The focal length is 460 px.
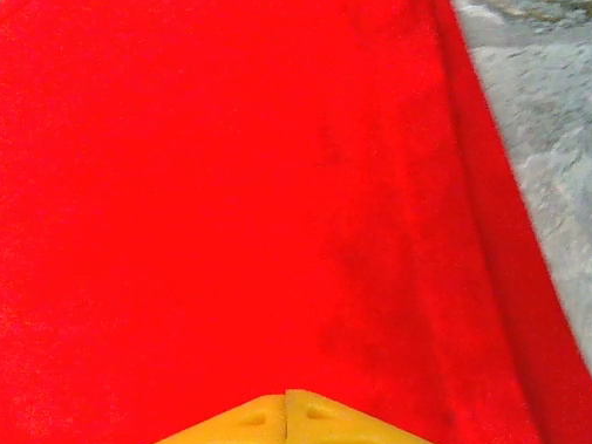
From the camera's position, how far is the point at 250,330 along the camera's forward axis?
154 millimetres

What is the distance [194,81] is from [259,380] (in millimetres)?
111

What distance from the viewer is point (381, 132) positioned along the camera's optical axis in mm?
146

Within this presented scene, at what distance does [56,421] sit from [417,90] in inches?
7.17

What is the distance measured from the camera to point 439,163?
0.457 ft

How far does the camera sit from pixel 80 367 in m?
0.174

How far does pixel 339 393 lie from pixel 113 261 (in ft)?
0.324

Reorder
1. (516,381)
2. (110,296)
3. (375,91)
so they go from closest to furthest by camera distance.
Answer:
(516,381), (375,91), (110,296)

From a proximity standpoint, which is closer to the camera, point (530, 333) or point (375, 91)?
point (530, 333)

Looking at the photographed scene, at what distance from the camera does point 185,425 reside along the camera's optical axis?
0.157 m

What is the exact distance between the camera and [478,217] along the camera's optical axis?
134 mm

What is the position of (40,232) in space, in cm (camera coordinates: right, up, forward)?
(-10.8, -0.4, 18.9)

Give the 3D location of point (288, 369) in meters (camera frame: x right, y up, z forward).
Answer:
(-0.002, -0.048, 0.148)

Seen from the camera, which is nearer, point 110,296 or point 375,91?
point 375,91

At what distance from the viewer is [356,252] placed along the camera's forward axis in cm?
14.5

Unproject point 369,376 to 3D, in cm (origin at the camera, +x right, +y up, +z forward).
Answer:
(2.3, -4.8, 13.9)

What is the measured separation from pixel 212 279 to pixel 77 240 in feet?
0.209

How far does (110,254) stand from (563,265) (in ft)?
0.505

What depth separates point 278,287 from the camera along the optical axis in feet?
0.498

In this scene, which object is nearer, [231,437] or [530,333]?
[231,437]

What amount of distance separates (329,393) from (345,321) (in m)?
0.023

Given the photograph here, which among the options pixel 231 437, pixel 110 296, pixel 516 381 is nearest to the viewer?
pixel 231 437

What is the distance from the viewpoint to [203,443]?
0.227 ft
